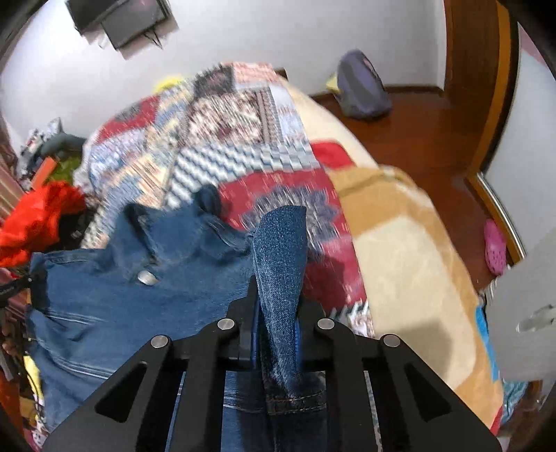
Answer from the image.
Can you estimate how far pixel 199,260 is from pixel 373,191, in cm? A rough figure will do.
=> Approx. 21 centimeters
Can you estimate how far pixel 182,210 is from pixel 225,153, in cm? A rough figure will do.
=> Approx. 14 centimeters
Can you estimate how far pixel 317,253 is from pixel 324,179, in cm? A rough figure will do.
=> Approx. 10 centimeters
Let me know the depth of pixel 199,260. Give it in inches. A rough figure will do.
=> Approx. 9 inches
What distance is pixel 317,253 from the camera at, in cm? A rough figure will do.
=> Approx. 20 centimeters
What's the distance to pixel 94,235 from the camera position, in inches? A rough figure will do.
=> Approx. 13 inches
